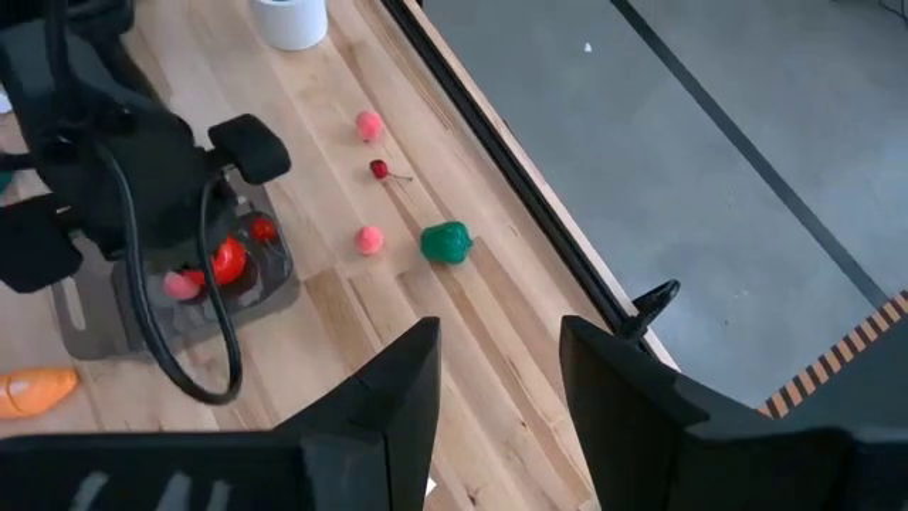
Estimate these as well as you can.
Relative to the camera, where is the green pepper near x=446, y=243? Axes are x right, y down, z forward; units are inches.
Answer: (-0.7, -0.6, 19.9)
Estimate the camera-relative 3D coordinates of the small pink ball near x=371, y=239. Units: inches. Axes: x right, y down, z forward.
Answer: (-4.1, -0.8, 20.3)
